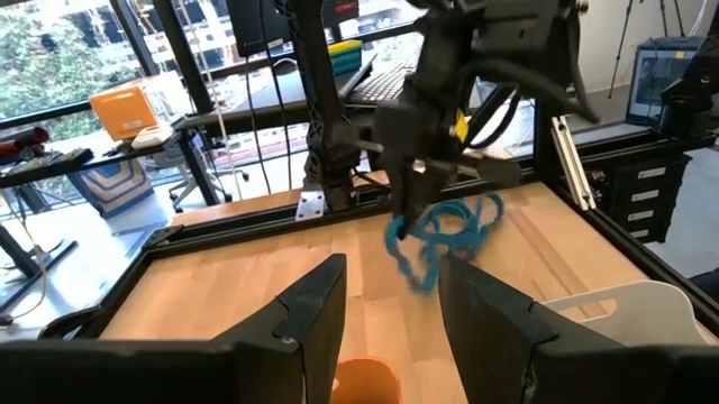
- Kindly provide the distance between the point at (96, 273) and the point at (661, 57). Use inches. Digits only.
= 153.8
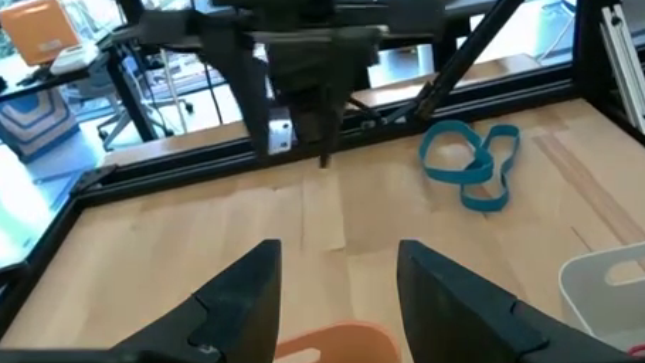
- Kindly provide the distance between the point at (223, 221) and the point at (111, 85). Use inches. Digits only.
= 73.0
